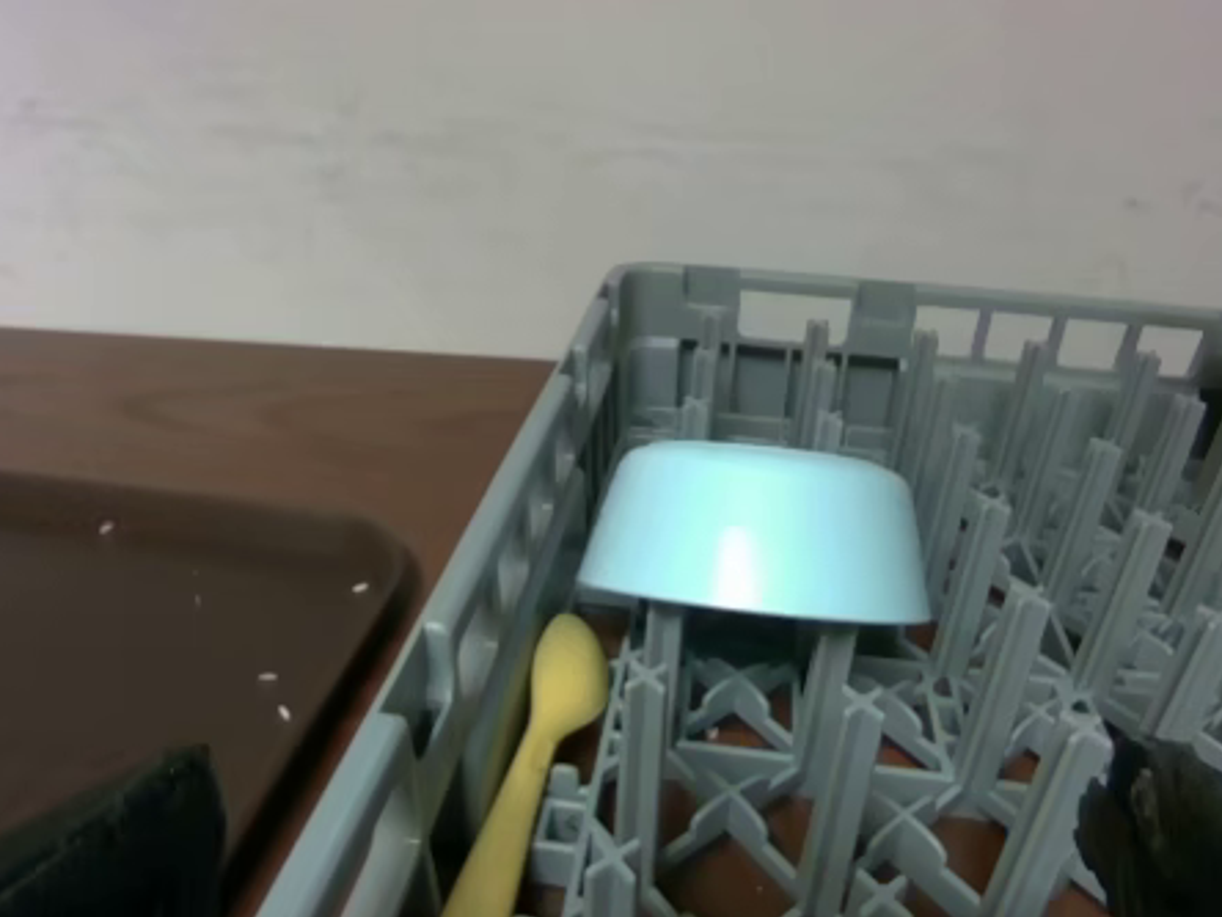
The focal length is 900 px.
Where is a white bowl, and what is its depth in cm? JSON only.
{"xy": [747, 530], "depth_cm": 25.4}
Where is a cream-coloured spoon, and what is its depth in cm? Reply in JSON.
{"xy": [571, 670], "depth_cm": 30.2}
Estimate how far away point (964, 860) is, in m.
0.286
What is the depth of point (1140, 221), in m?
0.552
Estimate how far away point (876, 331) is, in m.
0.487
